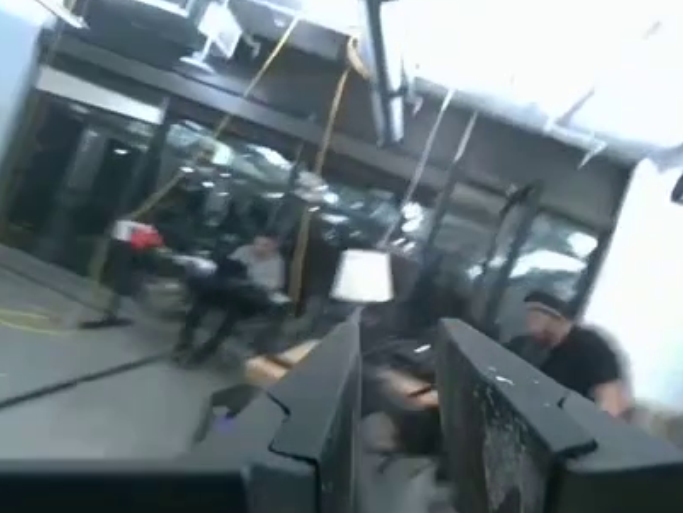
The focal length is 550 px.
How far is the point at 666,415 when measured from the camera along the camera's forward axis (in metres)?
3.752

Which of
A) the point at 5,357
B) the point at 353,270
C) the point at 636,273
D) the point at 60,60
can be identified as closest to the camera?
the point at 353,270

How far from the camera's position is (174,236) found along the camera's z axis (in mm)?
4894

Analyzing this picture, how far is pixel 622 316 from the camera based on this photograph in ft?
13.053

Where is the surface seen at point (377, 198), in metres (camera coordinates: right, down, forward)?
(0.295, -0.475, 4.516)

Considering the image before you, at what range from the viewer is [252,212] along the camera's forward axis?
4.763 m

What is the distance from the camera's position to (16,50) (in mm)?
5040

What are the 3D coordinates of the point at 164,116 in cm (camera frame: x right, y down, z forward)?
(-159.7, -126.4, 498.8)

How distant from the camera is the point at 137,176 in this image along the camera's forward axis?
5.054m

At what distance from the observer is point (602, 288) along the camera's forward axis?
13.276 ft

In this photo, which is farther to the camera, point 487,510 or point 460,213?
point 460,213

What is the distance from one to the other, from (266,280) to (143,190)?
1508 millimetres

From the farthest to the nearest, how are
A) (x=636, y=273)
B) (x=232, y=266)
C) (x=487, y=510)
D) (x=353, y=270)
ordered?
(x=232, y=266) > (x=636, y=273) > (x=353, y=270) > (x=487, y=510)

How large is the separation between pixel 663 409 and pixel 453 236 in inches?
75.46

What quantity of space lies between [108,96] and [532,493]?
5.693 meters

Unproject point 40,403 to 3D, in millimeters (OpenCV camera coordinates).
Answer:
(-1678, 815, 3104)

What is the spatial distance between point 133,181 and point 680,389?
4.719 meters

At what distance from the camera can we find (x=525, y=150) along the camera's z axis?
14.135ft

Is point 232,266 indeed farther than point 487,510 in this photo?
Yes

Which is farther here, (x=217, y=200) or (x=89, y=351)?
(x=217, y=200)

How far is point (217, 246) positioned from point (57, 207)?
5.583ft

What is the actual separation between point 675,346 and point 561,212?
125.0cm

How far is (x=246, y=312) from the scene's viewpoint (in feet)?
14.981
